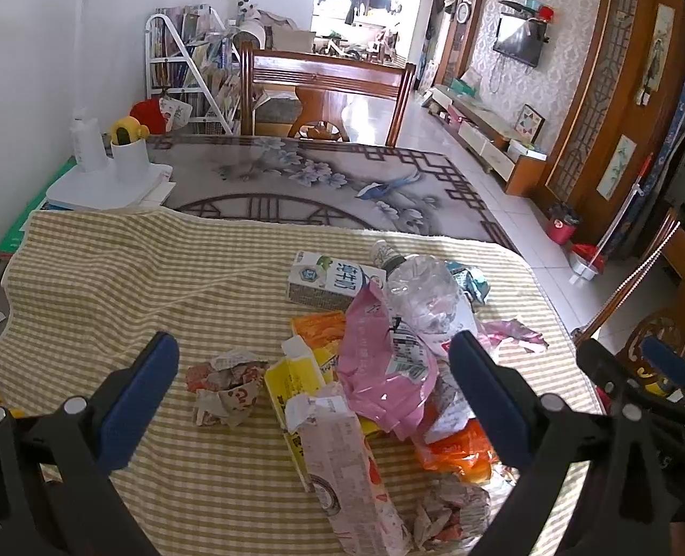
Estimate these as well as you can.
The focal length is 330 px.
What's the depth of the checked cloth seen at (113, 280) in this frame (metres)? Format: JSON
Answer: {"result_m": 0.310}
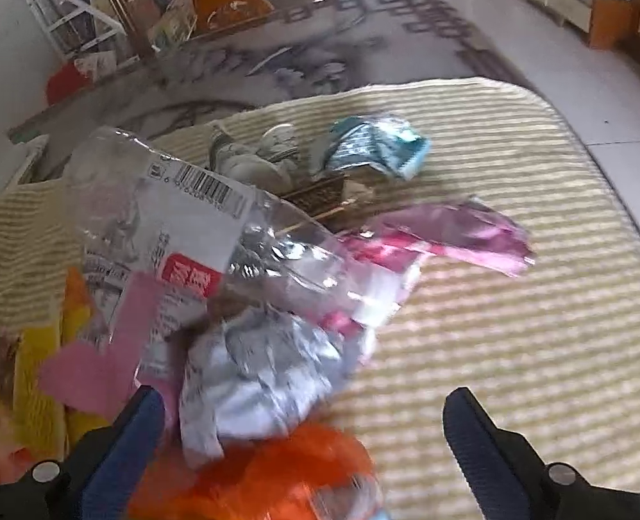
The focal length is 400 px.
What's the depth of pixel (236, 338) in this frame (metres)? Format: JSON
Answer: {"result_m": 0.159}
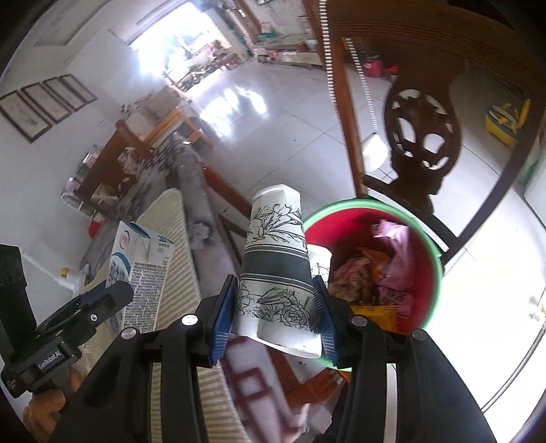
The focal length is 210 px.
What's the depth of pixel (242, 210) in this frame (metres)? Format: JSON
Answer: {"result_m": 1.014}
